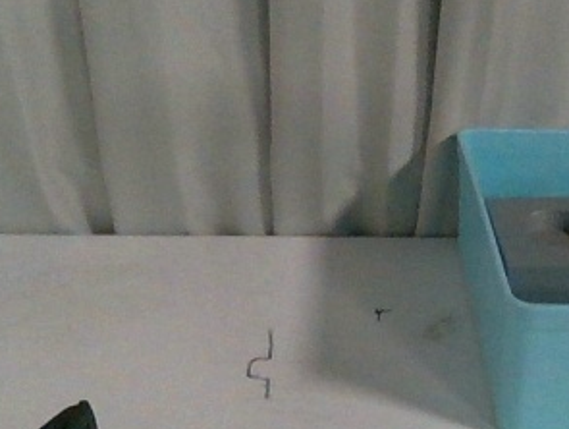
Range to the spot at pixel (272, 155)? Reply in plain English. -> The depth of the spot at pixel (272, 155) is 61.6 cm.
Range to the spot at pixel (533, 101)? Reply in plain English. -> Relative to the camera, the spot at pixel (533, 101) sits at a depth of 57.9 cm.
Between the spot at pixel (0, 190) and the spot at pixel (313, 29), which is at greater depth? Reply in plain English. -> Comparing the spot at pixel (0, 190) with the spot at pixel (313, 29), the object at greater depth is the spot at pixel (0, 190).
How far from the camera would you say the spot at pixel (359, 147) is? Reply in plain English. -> The distance between the camera and the spot at pixel (359, 147) comes out to 61.1 cm.
